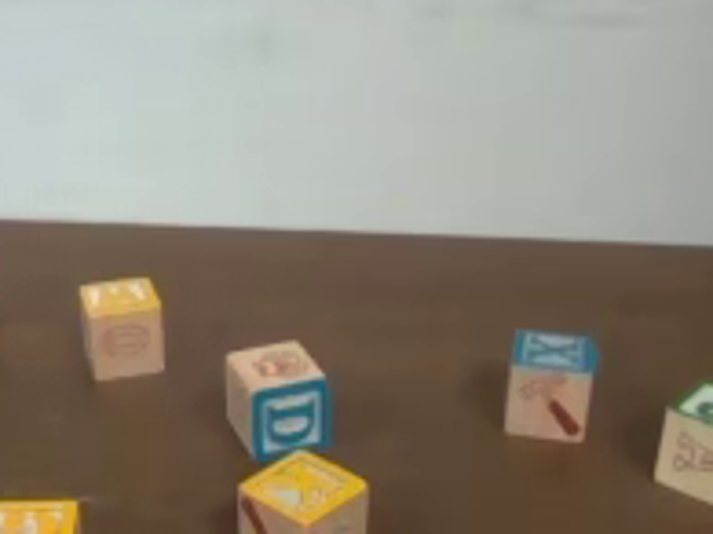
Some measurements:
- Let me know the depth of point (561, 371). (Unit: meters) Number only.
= 0.449
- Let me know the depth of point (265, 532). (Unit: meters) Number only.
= 0.367
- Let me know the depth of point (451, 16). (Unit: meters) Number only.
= 0.583
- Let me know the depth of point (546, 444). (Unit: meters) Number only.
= 0.450
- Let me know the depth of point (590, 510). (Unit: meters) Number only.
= 0.412
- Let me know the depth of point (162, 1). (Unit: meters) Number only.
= 0.588
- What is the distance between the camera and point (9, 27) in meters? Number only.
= 0.597
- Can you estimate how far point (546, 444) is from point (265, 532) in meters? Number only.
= 0.132
